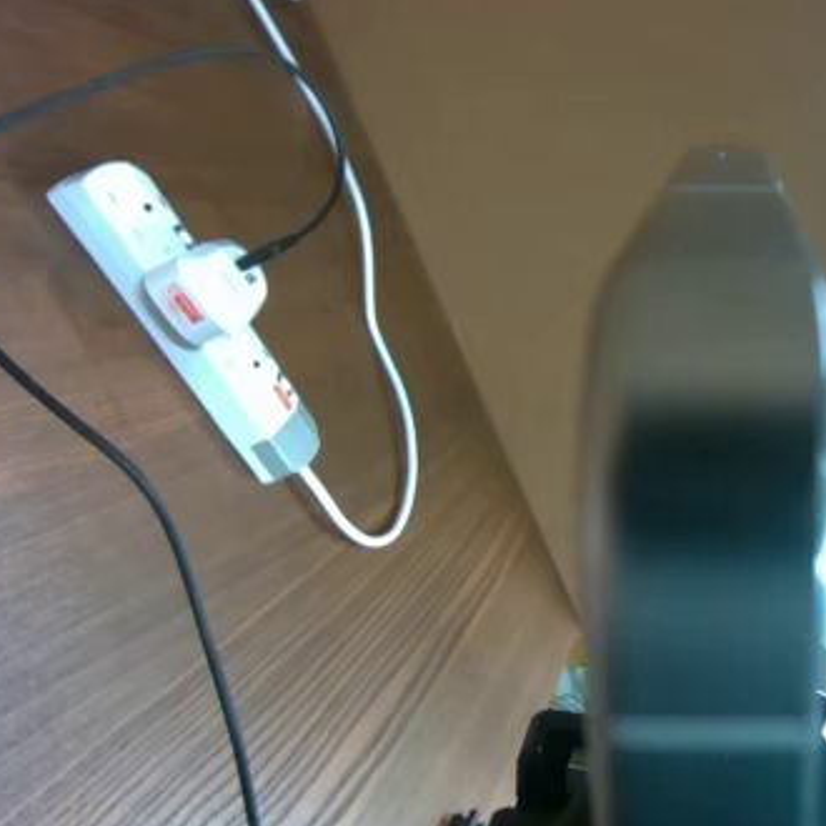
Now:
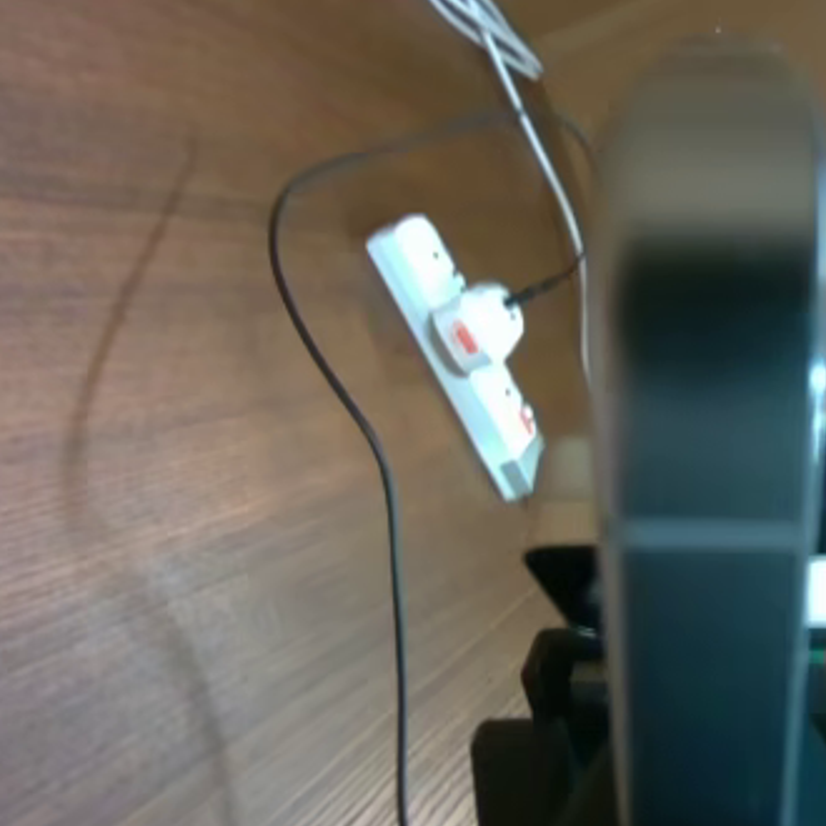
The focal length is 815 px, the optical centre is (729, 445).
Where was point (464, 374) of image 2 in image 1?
[193, 346]
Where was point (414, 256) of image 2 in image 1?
[116, 210]
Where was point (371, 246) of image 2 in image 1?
[55, 198]
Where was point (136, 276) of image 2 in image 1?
out of view
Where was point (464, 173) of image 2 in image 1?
[198, 110]
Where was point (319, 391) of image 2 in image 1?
out of view
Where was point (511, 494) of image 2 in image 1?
[269, 476]
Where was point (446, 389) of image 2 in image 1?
[174, 362]
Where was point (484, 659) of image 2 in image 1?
[237, 661]
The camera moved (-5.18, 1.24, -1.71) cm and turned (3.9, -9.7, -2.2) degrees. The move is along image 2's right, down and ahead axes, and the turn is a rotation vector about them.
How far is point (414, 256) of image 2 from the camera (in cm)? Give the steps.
Same point in image 1: (116, 210)
Lens distortion: too large to triangulate
Depth ≈ 52.5 cm
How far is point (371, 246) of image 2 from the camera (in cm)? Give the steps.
Same point in image 1: (55, 198)
Lens distortion: too large to triangulate
Depth ≈ 51.7 cm
